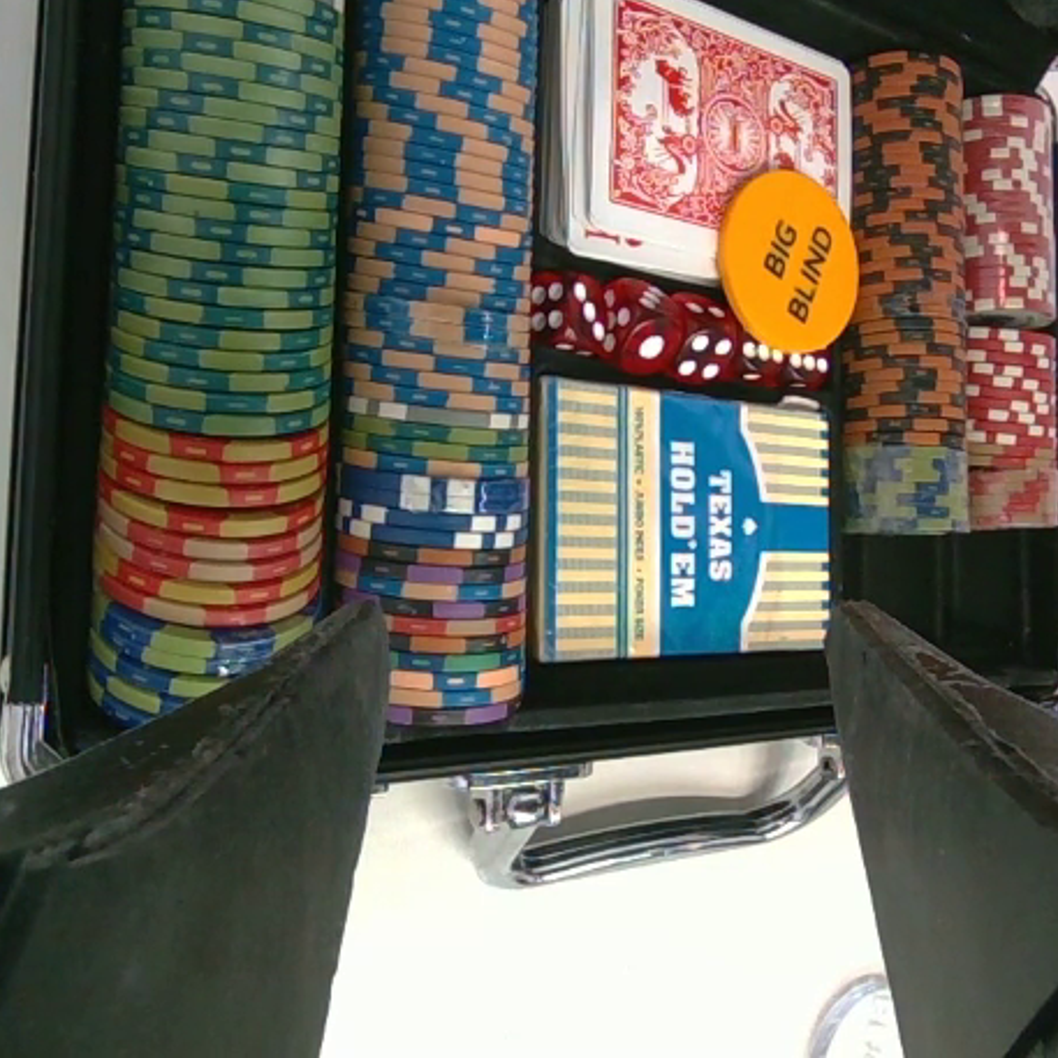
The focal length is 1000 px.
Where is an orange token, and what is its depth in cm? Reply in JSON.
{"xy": [788, 234], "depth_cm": 26.6}
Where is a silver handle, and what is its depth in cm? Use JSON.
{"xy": [515, 802], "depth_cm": 21.6}
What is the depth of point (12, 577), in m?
0.168
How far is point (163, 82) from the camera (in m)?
0.175
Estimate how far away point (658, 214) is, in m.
0.246
